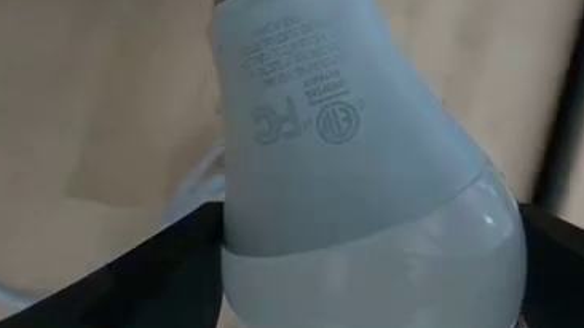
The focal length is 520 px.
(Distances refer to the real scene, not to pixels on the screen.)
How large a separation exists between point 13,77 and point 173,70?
6.7 cm

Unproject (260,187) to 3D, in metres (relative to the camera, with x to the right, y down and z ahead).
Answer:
(-0.005, 0.004, 0.090)

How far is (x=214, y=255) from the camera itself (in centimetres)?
9.4

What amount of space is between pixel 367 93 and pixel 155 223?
191 mm

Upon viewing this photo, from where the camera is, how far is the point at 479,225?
86 mm

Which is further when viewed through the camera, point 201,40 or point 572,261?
point 201,40

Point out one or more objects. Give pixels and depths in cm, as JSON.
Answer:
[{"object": "lightbulb", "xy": [347, 191], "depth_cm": 8.4}]

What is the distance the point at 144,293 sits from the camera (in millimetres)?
69

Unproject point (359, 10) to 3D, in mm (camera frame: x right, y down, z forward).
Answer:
(12, -27, 89)

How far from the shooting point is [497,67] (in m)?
0.399

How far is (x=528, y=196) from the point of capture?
0.462m

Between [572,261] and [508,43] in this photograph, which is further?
[508,43]

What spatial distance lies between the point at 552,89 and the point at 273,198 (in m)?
0.444

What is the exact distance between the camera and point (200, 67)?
9.99 inches

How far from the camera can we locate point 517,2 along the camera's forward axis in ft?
1.313

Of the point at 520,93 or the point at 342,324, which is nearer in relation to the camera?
the point at 342,324

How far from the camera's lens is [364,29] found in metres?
0.089
